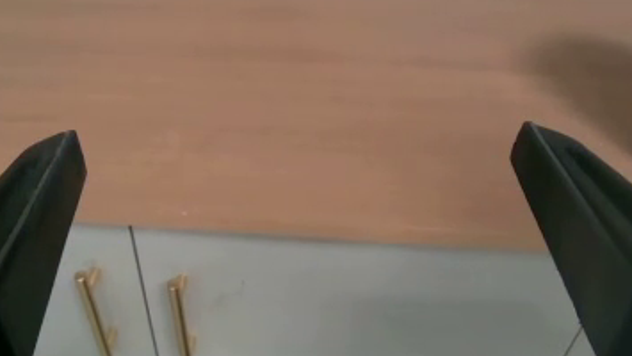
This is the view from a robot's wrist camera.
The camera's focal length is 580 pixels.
Which is closer: the point at [451, 232], the point at [8, 70]? Return JSON.
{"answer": "point at [451, 232]"}
Does the camera see the point at [615, 48] at a greater distance than the point at [189, 107]? Return JSON.
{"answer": true}
Q: distance between the point at [8, 70] and the point at [317, 212]? Measure in centimeters. No need to be exact. Return JSON.
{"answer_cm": 36}
What's the distance from my viewpoint to the point at [410, 230]? Measure in centimeters. No need to be exact. Return JSON.
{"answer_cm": 42}
The point at [146, 148]: more than 20 centimeters from the lens or not? Return JSON.
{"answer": true}
